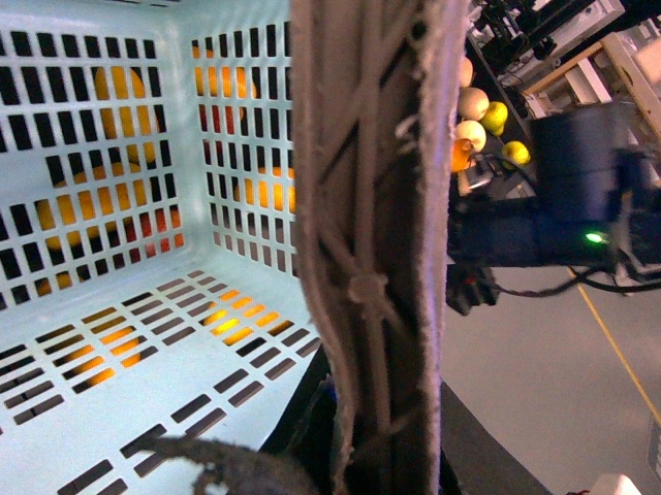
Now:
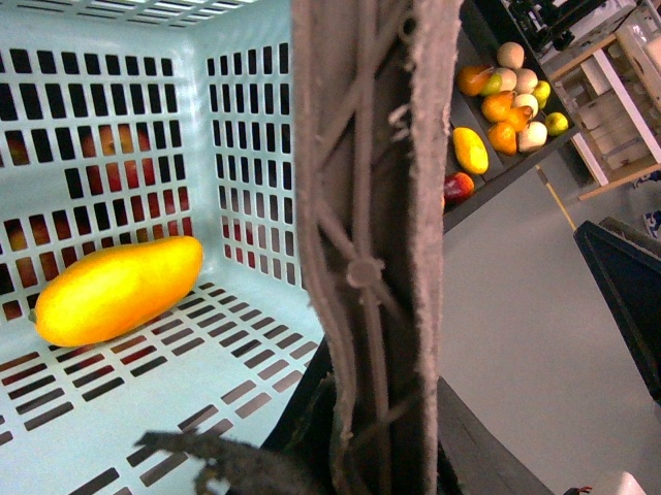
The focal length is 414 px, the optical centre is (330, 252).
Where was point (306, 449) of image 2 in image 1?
on the gripper
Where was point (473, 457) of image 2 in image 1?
on the gripper
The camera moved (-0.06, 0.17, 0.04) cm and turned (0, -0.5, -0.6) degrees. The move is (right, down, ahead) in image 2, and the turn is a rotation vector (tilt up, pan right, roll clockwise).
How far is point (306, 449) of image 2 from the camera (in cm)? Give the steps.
Same point in image 1: it moves with the camera, so can't triangulate
Depth ~ 6.9 cm
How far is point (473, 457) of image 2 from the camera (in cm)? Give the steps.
Same point in image 1: it moves with the camera, so can't triangulate
Depth ~ 6.6 cm
